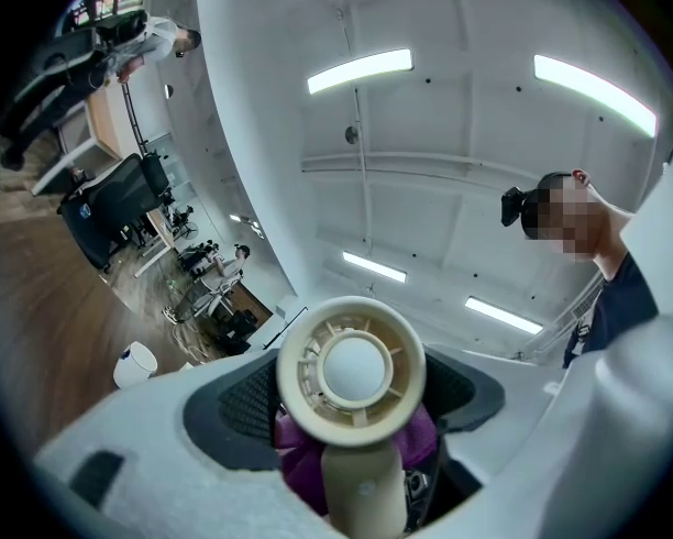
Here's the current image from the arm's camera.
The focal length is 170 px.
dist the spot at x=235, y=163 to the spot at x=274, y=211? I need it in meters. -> 1.07 m
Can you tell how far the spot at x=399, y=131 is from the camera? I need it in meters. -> Its depth is about 1.77 m.
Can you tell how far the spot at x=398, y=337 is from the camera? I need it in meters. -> Depth: 0.08 m.
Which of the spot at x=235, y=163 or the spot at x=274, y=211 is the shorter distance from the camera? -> That's the spot at x=235, y=163.
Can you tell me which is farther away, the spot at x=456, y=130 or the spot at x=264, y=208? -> Probably the spot at x=264, y=208.
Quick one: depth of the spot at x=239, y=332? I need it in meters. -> Depth: 2.76 m.
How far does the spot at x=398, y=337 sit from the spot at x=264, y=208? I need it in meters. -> Around 3.17 m.
